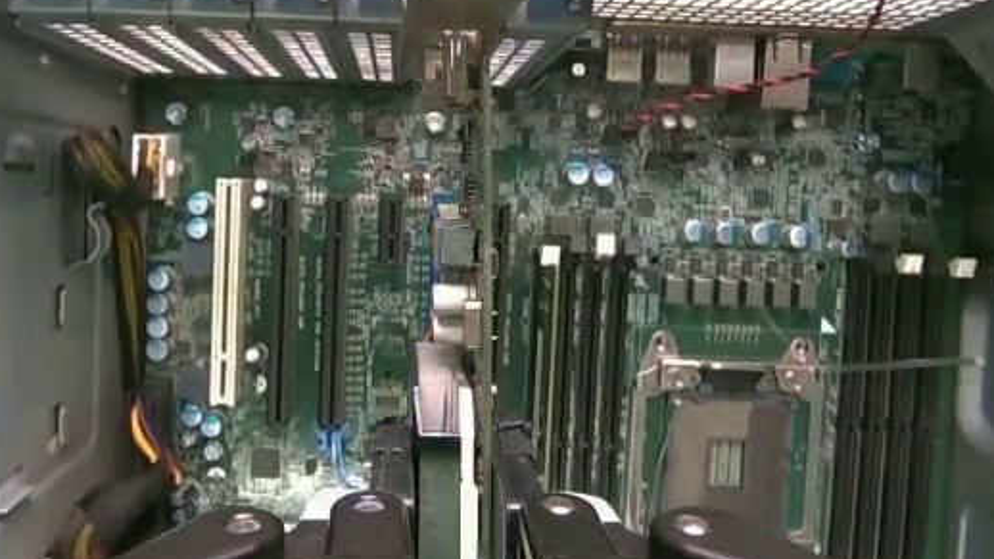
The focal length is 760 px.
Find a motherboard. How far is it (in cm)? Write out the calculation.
Location: (703, 246)
Opposite edges: (148, 291), (938, 315)
Size in pixels = √((938 − 148)² + (315 − 291)²) = 790 px
Real size ≈ 30.9 cm
Depth = focal length × real size / size in pixels = 760 × 30.9 / 790 = 29.7 cm
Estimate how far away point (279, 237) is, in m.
0.286
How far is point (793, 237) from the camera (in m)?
0.288
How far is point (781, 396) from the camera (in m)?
0.295
